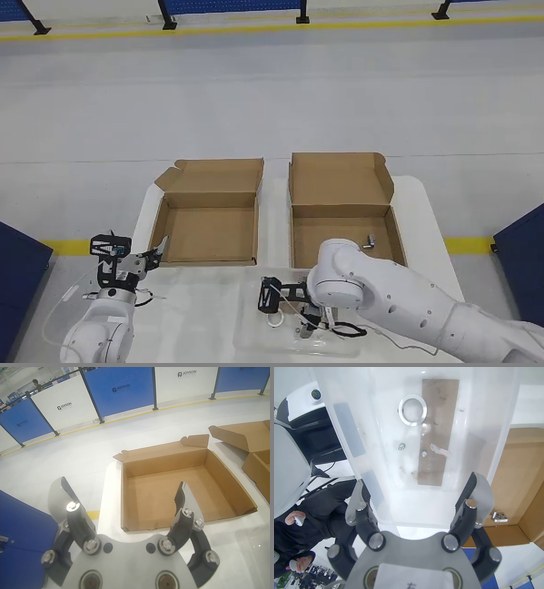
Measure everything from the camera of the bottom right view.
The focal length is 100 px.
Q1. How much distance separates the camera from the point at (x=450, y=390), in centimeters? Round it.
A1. Approximately 16 cm.

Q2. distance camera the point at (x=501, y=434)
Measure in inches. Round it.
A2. Its depth is about 4 in.

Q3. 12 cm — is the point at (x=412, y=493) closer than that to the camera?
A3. No

